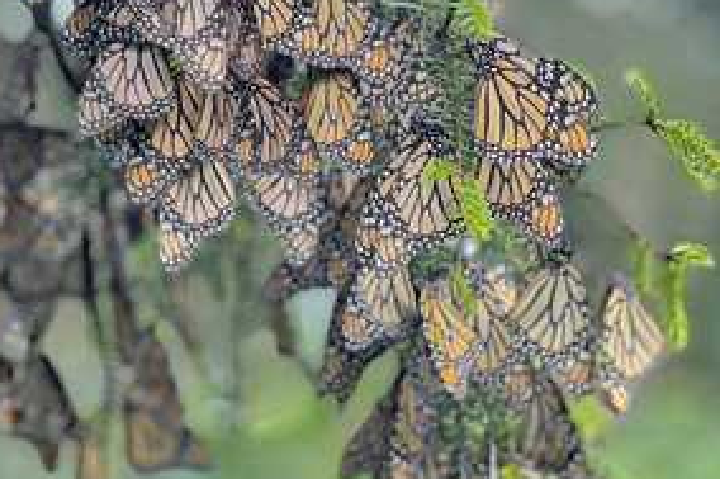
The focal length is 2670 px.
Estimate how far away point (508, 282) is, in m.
1.010
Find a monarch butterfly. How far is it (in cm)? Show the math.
Pixel: (624, 343)
Endpoints: (619, 411), (627, 282)
Apparent size = √((627 - 619)² + (411 - 282)²) = 129 px
Actual size ≈ 5.0 cm
Distance = focal length × actual size / apparent size = 2670 × 5.0 / 129 = 103.5 cm
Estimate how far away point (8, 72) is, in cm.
115.9
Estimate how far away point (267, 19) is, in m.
0.985
